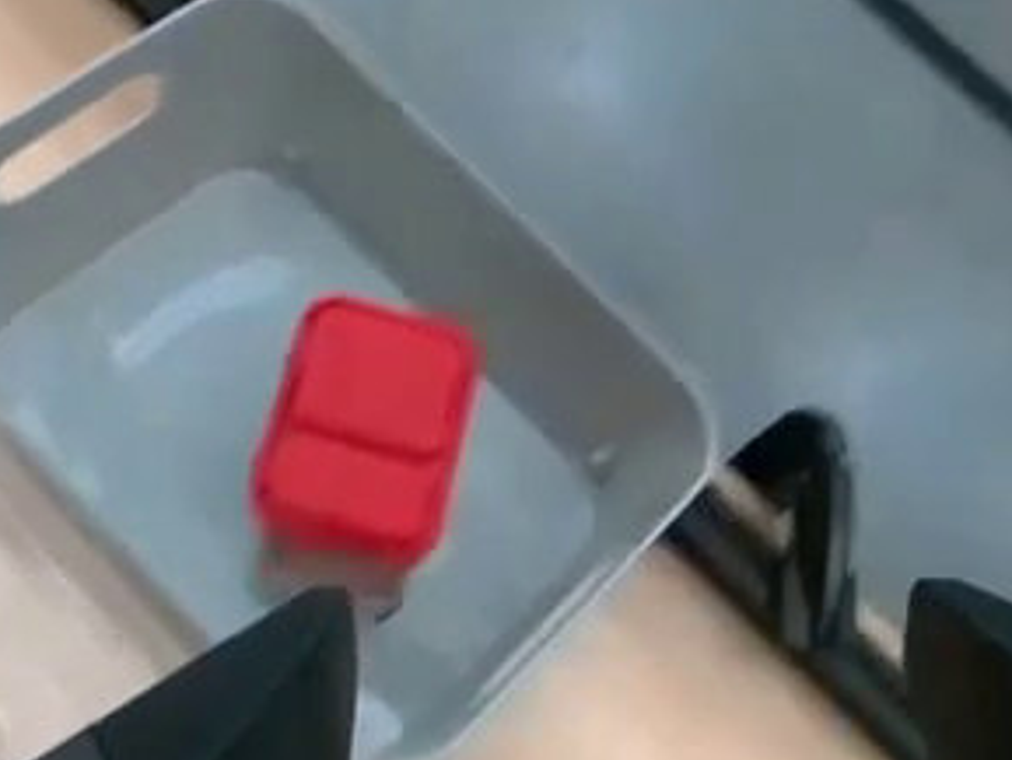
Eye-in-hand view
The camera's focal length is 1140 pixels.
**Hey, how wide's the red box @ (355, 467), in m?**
I'd say 0.047 meters.

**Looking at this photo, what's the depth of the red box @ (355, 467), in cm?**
Somewhere near 27.5 centimeters.

